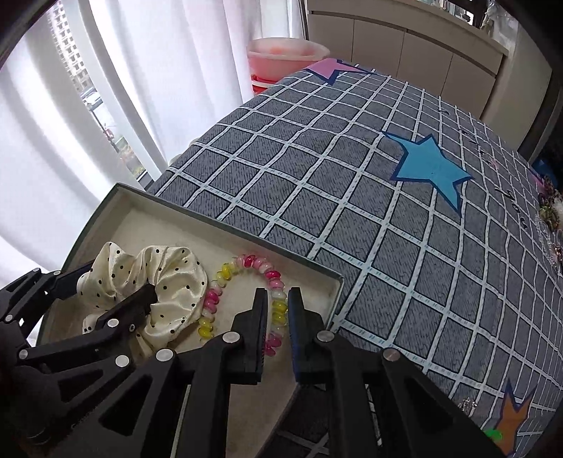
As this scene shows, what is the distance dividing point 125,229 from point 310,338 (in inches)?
7.04

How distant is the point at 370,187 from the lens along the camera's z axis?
182mm

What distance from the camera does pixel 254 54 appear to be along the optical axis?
2.208 ft

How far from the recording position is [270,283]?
0.135 m

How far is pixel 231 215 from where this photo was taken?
174mm

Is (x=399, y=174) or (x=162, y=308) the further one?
(x=399, y=174)

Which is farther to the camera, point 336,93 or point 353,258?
point 336,93

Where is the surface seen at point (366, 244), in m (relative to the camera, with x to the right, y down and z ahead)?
(0.064, 0.011, 0.156)

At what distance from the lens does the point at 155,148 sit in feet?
1.758

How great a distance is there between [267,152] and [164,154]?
2.094 feet

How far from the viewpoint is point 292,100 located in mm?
266

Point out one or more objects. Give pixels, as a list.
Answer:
- bracelet (277, 306)

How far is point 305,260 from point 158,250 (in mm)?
97

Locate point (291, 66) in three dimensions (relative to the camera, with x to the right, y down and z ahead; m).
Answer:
(0.046, -0.660, 0.705)

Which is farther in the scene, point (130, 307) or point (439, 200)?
point (439, 200)

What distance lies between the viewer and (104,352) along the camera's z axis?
6.6 cm

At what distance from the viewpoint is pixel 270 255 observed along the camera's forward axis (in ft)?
0.434
